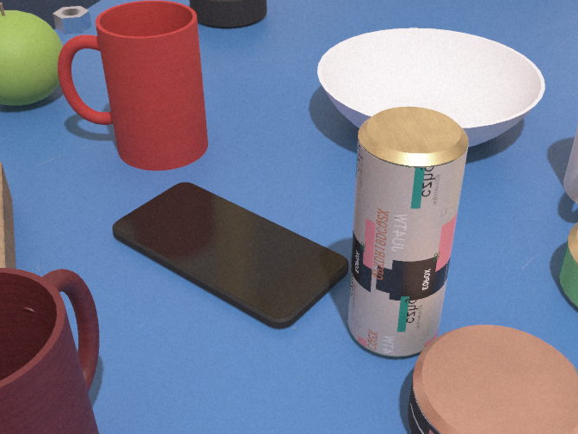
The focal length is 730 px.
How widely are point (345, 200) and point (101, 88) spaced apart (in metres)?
0.278

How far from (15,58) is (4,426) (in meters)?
0.414

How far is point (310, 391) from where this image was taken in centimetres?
39.0

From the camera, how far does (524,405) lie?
13.25 inches

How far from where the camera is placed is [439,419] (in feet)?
1.089

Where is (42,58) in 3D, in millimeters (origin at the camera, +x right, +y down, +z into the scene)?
(-204, -131, 611)

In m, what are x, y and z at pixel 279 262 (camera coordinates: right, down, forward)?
(-0.006, 0.029, 0.463)

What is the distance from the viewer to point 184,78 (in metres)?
0.530

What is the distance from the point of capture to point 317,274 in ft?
1.486

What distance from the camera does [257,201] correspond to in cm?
53.0

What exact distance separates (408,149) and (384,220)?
38 mm

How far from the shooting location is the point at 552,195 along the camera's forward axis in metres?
0.533

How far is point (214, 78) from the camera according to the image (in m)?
0.690

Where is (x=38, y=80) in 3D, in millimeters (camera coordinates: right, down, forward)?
(-209, -114, 615)

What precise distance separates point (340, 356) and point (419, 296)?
0.063 meters

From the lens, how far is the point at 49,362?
0.263m
